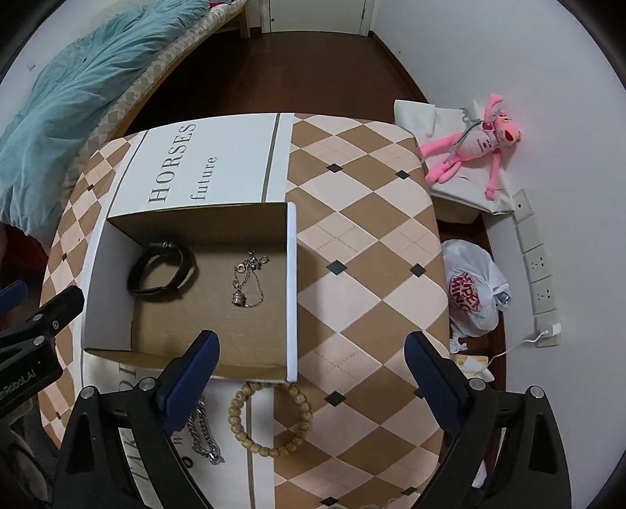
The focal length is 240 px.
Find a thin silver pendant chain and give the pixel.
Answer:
(247, 282)

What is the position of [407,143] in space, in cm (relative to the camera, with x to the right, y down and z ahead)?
(13.4, -17.1, 28.6)

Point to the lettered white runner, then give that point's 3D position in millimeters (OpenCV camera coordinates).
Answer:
(219, 165), at (-112, -123, 260)

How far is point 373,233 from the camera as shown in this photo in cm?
23.9

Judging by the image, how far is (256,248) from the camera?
0.738ft

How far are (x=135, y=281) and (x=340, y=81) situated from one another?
1369mm

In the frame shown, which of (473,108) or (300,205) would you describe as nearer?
(300,205)

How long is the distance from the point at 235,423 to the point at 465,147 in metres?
0.822

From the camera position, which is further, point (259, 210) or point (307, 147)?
point (307, 147)

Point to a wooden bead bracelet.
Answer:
(270,419)

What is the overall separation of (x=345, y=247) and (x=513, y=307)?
668mm

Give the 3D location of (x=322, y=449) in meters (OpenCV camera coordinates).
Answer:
(0.010, 0.165, 0.171)

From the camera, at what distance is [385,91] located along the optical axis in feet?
3.377

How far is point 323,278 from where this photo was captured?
22.2 centimetres

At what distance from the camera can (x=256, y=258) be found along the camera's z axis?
0.223m

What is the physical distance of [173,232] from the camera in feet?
0.630

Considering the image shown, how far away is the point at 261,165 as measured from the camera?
262mm

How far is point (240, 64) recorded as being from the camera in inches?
43.07

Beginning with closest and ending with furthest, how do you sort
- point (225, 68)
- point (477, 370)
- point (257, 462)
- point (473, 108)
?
point (257, 462), point (477, 370), point (473, 108), point (225, 68)

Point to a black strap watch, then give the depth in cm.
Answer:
(160, 270), 21.5 cm

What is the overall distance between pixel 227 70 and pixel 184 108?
44.4cm
